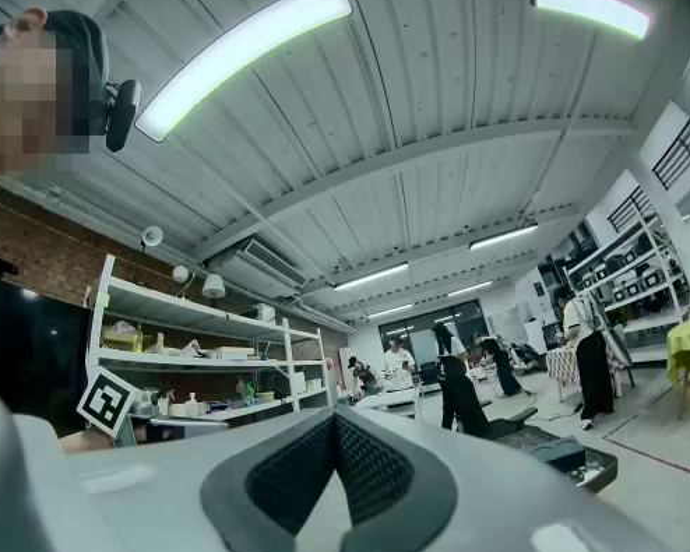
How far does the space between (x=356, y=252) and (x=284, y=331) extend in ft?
5.155

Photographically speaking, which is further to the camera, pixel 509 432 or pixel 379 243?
pixel 379 243

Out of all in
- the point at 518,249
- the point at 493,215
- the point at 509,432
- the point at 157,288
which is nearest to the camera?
the point at 509,432

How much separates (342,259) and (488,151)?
2.338 meters

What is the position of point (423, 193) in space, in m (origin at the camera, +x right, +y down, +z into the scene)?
(0.891, -0.949, 2.292)

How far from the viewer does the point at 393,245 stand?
320.0 cm

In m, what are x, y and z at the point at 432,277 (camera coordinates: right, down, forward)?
(2.004, 0.005, 4.678)

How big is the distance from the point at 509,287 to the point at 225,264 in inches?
255.76

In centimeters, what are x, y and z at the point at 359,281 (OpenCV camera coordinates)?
(22.3, 8.3, 319.7)

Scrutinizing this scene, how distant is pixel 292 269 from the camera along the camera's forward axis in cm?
280.3

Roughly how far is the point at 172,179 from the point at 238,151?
643 millimetres

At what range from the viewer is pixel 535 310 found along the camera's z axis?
15.152 ft

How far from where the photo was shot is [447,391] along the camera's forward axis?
139.1 cm

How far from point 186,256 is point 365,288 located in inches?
132.92

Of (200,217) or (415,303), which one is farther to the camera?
(415,303)

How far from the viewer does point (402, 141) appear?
1.669 metres

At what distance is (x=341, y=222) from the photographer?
252.0 centimetres

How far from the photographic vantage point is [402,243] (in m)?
3.186

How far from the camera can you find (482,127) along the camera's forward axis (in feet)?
4.957

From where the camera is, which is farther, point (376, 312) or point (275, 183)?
point (376, 312)

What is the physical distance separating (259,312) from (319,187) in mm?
1480

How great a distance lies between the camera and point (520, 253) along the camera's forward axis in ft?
14.021

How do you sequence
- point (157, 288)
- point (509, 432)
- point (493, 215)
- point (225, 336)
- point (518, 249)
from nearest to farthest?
point (509, 432)
point (157, 288)
point (225, 336)
point (493, 215)
point (518, 249)
